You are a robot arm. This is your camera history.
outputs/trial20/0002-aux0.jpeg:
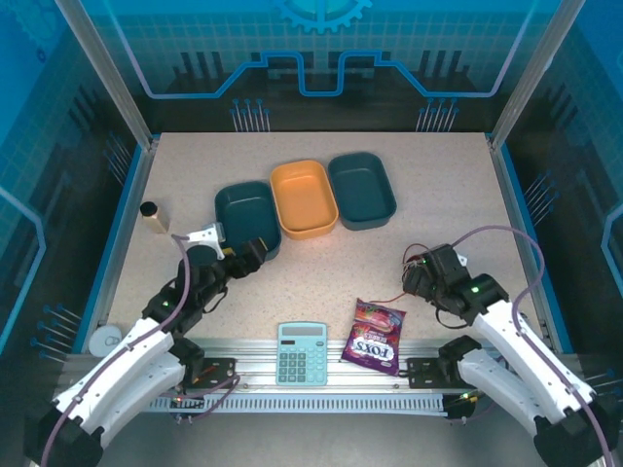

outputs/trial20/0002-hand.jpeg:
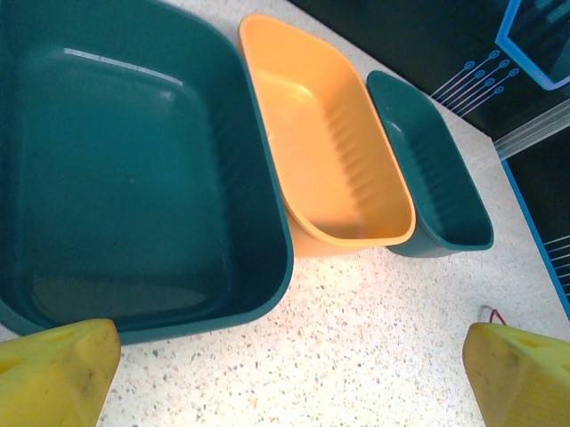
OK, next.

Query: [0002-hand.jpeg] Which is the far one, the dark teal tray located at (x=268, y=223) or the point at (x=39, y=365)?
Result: The dark teal tray located at (x=268, y=223)
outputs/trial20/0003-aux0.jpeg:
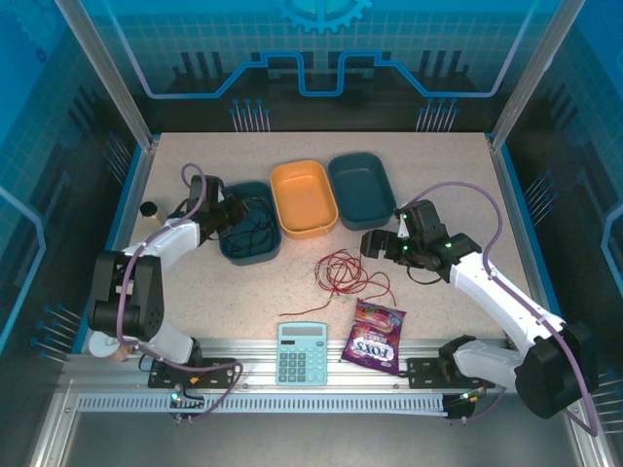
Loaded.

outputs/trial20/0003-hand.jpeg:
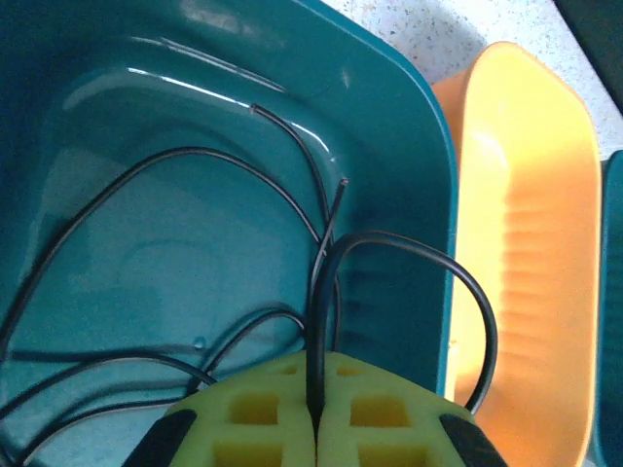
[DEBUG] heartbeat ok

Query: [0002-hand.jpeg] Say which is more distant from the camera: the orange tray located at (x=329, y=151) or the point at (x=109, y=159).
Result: The orange tray located at (x=329, y=151)
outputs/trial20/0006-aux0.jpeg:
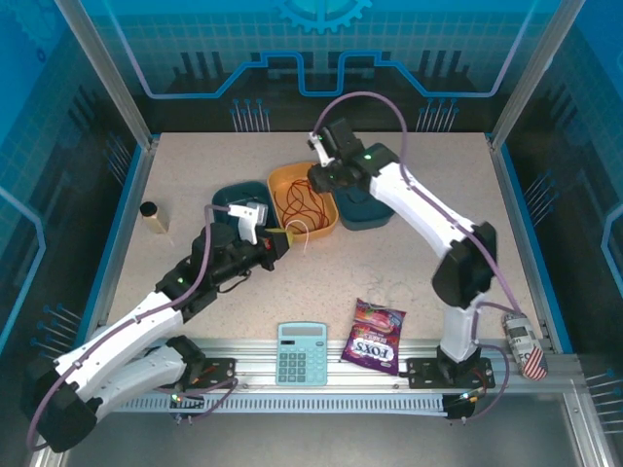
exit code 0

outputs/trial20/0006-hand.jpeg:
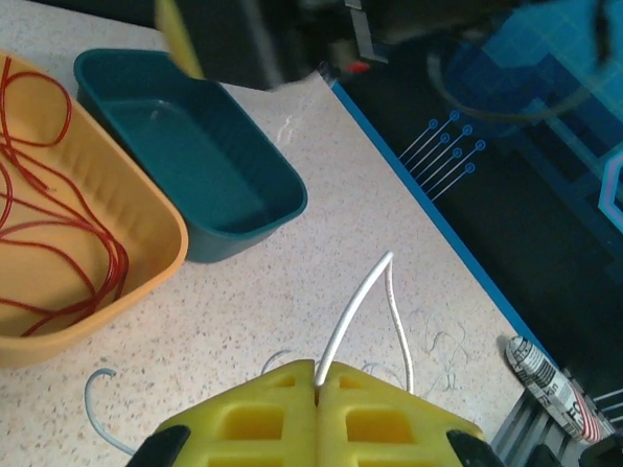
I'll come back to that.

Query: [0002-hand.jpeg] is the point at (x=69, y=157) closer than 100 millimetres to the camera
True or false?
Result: False
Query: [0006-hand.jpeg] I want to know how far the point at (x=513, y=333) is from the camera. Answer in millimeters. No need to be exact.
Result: 648 millimetres
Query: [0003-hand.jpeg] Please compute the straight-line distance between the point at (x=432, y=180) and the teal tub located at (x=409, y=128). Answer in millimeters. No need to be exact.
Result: 25 millimetres
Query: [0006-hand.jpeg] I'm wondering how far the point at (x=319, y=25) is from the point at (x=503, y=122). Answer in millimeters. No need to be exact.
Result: 635 millimetres
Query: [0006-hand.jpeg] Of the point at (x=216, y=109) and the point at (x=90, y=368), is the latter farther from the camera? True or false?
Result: False
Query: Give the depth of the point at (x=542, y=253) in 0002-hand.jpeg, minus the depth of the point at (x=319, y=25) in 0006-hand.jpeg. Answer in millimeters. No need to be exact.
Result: 562 millimetres
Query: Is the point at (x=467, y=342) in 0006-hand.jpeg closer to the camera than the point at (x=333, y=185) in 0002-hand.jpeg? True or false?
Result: False
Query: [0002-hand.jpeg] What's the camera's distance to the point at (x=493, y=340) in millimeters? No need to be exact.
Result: 80 millimetres
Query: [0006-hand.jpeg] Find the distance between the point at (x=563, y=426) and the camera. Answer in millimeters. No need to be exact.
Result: 550 millimetres
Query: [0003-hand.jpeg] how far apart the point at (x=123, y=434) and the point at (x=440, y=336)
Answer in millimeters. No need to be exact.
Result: 130 millimetres
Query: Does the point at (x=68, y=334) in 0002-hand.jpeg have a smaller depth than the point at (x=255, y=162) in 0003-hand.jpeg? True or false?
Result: True
